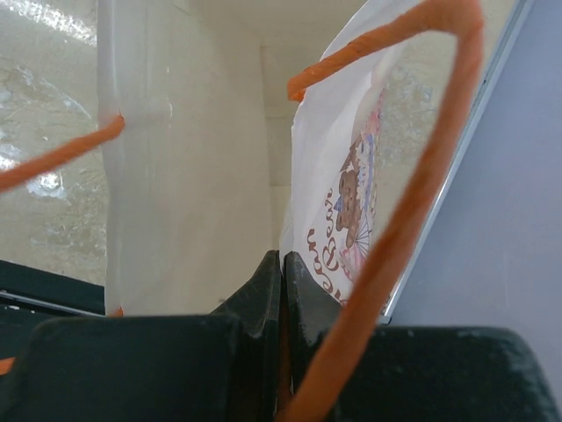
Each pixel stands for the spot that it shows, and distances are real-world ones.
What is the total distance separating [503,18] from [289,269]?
442mm

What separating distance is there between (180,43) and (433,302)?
404 mm

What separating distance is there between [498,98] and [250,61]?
314 mm

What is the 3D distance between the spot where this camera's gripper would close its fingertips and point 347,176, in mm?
63

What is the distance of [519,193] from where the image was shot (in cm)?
36.8

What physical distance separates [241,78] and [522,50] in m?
0.355

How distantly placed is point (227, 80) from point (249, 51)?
35 millimetres

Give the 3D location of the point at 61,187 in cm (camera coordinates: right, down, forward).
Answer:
(-21.5, -2.7, 32.5)

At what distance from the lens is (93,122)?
31.9 cm

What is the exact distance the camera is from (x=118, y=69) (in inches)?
12.50

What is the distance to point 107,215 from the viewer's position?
1.113 ft

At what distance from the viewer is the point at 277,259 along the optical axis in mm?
129

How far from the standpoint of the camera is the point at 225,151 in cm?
36.9

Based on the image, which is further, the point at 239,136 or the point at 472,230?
the point at 472,230

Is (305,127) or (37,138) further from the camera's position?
(37,138)

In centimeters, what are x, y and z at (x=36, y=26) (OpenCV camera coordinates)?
(-21.6, -16.3, 29.4)

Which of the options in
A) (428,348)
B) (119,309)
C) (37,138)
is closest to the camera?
(428,348)

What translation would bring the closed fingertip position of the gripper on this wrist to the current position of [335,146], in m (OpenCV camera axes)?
(0.025, -0.053, 0.023)

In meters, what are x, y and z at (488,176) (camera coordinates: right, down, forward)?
(0.240, -0.048, 0.410)

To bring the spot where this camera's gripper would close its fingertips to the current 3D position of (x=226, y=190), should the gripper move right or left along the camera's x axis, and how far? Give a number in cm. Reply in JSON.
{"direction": "left", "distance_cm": 6.5}

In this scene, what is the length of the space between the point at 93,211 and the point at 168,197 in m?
0.071

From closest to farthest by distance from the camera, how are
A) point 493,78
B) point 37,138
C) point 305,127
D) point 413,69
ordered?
point 305,127, point 37,138, point 413,69, point 493,78

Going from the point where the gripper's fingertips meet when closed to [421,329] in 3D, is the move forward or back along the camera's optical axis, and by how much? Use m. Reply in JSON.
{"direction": "back", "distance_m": 0.116}

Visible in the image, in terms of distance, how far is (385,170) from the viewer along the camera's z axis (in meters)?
0.398

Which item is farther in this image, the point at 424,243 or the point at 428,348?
the point at 424,243

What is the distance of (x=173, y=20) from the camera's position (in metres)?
0.318

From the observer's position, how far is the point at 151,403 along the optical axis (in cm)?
2.9
